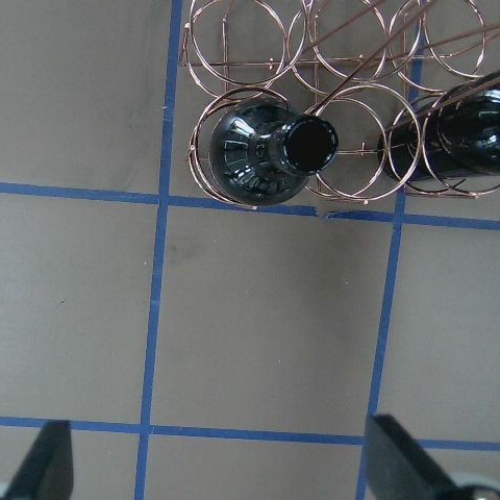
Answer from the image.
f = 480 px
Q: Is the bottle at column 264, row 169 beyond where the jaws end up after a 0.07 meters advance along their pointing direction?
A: Yes
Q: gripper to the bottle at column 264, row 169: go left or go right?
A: Right
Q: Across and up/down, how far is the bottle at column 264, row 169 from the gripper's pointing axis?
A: 0.038 meters to the right, then 0.095 meters up
